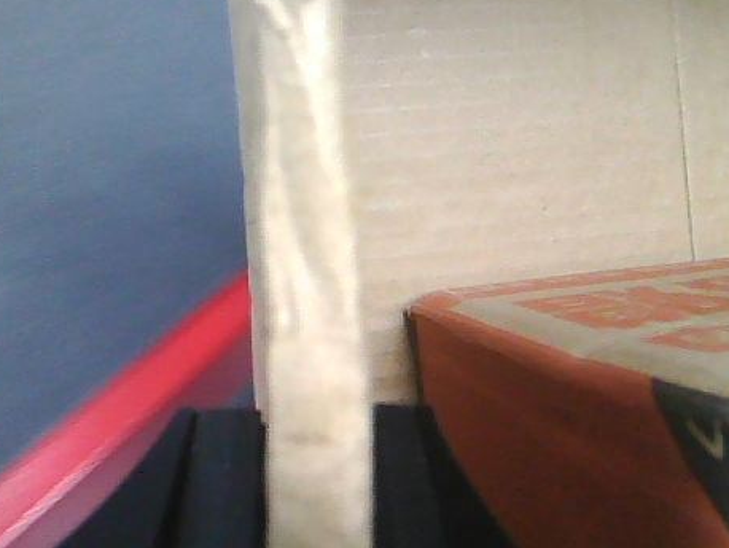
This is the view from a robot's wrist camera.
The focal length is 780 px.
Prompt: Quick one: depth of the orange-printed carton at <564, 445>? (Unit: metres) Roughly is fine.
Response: 0.15 m

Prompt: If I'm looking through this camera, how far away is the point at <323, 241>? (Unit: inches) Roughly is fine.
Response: 3 in

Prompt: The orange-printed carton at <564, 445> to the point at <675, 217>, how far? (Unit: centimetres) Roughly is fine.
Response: 16 cm

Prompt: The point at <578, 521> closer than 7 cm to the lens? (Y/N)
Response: N

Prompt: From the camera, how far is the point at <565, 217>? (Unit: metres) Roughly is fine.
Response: 0.28 m

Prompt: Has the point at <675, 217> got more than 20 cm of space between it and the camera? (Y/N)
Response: Y

